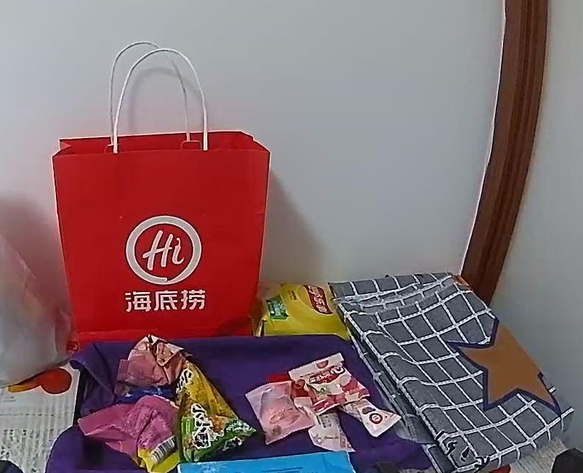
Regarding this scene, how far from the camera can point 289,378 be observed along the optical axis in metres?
0.500

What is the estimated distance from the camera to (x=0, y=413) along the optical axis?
390 millimetres

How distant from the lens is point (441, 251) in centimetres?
79.0

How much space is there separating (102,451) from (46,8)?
1.663ft

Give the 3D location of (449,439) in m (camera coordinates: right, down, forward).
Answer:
(0.177, 0.200, 0.419)

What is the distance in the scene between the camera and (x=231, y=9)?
0.512 m

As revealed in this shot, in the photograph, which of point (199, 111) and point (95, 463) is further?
point (199, 111)

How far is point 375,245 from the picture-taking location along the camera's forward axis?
28.74 inches

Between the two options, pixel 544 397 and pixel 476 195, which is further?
pixel 476 195

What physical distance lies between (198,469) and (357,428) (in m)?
0.207

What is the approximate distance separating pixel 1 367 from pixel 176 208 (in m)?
0.273

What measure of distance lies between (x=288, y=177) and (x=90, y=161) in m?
0.288

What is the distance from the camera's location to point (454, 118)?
69.4 centimetres

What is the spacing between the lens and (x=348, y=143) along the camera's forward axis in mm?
643

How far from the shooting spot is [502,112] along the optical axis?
2.303ft

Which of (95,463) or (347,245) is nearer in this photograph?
(95,463)

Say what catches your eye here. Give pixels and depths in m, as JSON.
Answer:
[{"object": "purple tray", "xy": [85, 471], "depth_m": 0.313}, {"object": "folded checked cloth", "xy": [448, 362], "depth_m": 0.579}, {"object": "yellow snack bag", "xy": [296, 308], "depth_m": 0.613}, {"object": "red paper bag", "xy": [161, 239], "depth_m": 0.477}]

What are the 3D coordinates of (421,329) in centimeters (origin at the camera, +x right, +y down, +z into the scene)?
(19.3, 12.6, 63.0)
